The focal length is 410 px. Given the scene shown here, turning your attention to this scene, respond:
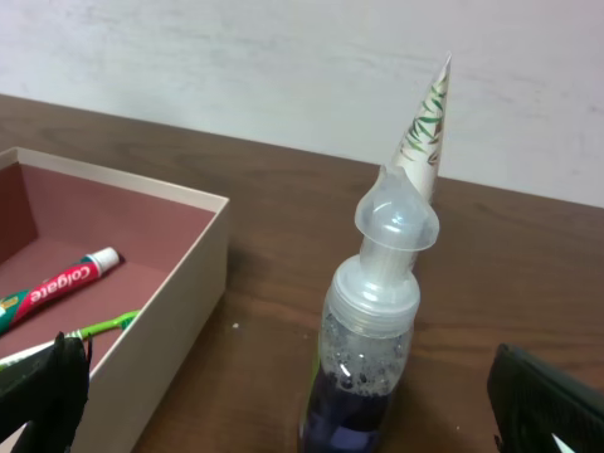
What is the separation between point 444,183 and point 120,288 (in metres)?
0.453

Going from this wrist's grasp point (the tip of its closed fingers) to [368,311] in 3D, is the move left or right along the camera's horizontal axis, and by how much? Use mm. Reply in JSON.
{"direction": "right", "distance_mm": 31}

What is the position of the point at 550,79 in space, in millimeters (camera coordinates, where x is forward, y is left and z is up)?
(510, -306, 181)

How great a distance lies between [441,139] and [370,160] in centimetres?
32.2

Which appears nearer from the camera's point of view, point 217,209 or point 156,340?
point 156,340

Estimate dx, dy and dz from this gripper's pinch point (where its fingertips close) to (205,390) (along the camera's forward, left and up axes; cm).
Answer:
(17.8, 6.1, -7.6)

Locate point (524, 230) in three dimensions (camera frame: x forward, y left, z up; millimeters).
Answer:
(509, -272, -5)

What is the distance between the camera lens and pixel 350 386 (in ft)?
0.606

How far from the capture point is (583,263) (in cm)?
46.8

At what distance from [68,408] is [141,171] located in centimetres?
45.2

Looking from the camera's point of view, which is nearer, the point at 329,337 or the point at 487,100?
the point at 329,337

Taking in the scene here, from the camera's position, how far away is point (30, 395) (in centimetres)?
7.3

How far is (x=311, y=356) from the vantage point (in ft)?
1.012

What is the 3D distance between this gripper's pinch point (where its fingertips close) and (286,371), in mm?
212

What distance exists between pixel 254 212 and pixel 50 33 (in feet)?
1.391

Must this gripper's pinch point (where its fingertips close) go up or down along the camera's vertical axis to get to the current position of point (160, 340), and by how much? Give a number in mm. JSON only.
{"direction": "down", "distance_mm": 30}

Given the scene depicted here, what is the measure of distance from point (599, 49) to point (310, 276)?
43.7 cm

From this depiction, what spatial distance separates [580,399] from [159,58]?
61.8 cm

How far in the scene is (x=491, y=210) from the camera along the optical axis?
541 mm

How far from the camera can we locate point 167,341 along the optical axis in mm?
239

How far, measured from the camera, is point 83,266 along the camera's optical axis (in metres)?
0.324

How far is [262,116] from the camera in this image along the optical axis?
1.940ft

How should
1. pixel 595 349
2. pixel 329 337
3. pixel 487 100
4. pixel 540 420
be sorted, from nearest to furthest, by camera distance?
pixel 540 420 → pixel 329 337 → pixel 595 349 → pixel 487 100

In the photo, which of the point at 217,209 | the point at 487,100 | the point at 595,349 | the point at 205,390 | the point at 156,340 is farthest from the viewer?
the point at 487,100

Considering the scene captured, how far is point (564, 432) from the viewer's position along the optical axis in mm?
72

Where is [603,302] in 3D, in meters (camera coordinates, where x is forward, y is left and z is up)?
(0.414, -0.300, -0.076)
